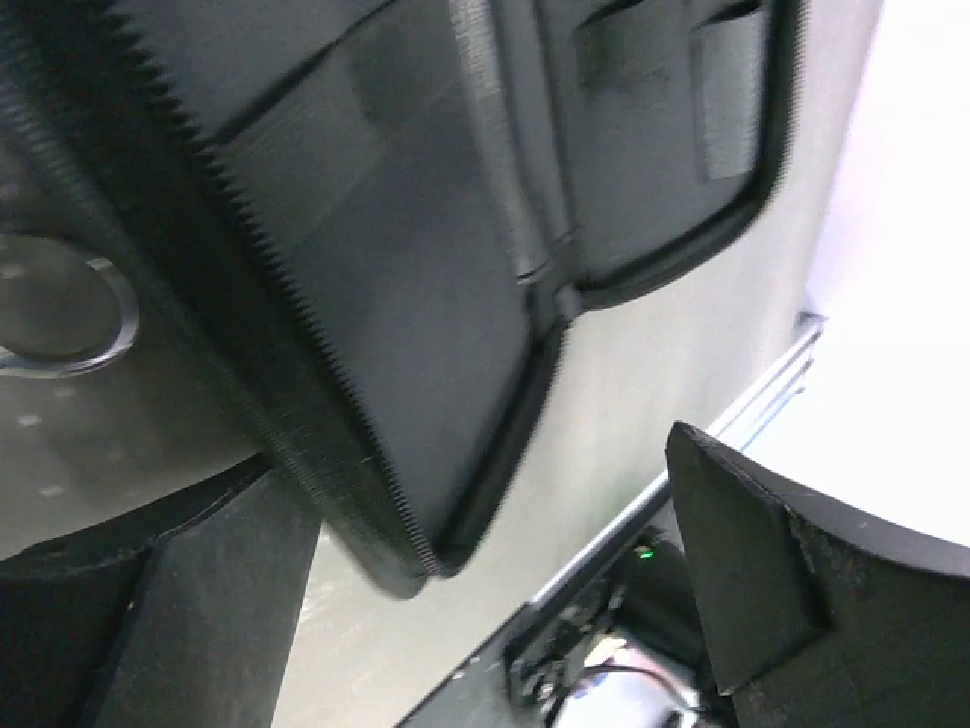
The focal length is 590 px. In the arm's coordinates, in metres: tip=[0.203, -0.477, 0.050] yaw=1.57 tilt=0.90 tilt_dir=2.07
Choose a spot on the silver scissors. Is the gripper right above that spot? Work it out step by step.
Silver scissors: at (61, 311)
Where the gripper would land: (443, 413)
Gap right in the image ≈ -0.072 m
Gap up in the image ≈ 0.048 m
Image right, in the arm's axes = (cos(yaw), sin(yaw)) = (cos(1.57), sin(1.57)) = (0.001, 1.000)
Image up, in the arm's axes = (-sin(yaw), cos(yaw)) = (-1.000, 0.001)
Move = gap right * image right + gap up * image up = -0.072 * (0.001, 1.000) + 0.048 * (-1.000, 0.001) = (-0.048, -0.072) m
New position = tip + move = (0.203, -0.477) + (-0.048, -0.072) = (0.155, -0.549) m
Distance to move = sqrt((-0.048)^2 + (-0.072)^2) = 0.087 m
Lined up (within 0.02 m)? 0.087 >= 0.02, so no
